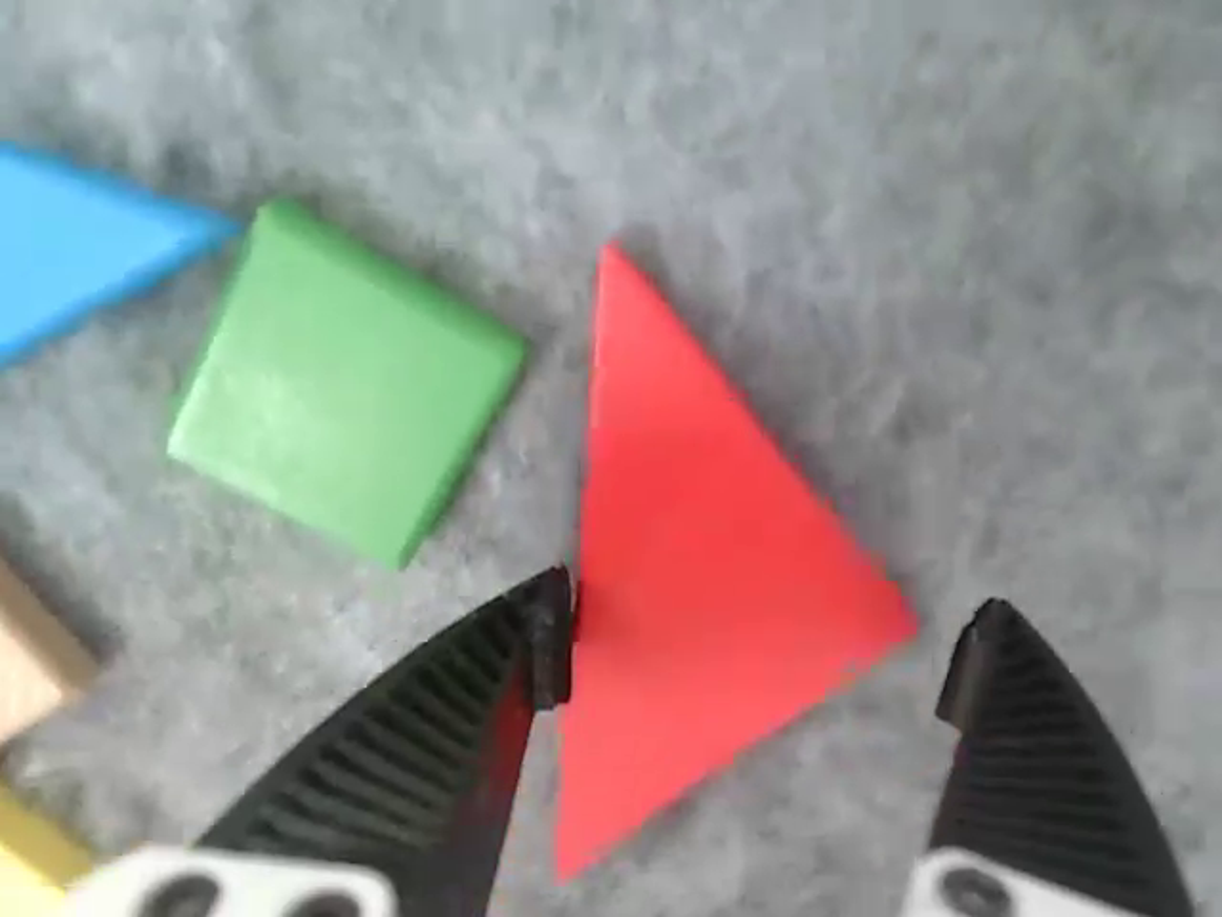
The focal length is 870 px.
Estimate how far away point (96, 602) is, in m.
0.128
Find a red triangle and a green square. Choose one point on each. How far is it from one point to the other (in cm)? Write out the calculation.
Red triangle: at (736, 606), depth ≈ 11.7 cm
Green square: at (350, 383), depth ≈ 10.8 cm
Difference across the image ≈ 5.8 cm
Depth difference = 11.7 - 10.8 = 0.9 cm
Distance = √(difference across the image² + depth difference²) = √(5.8² + 0.9²) = 5.9 cm
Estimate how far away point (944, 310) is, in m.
0.115
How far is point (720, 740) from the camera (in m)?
0.124
